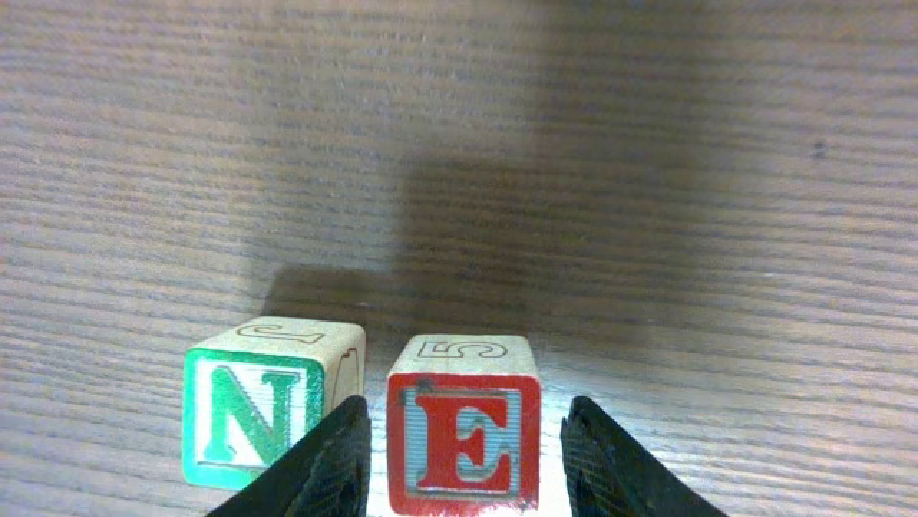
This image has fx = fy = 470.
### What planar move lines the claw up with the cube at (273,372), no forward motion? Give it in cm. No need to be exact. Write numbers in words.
four centimetres left; one centimetre up

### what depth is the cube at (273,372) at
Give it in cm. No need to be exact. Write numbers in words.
nine centimetres

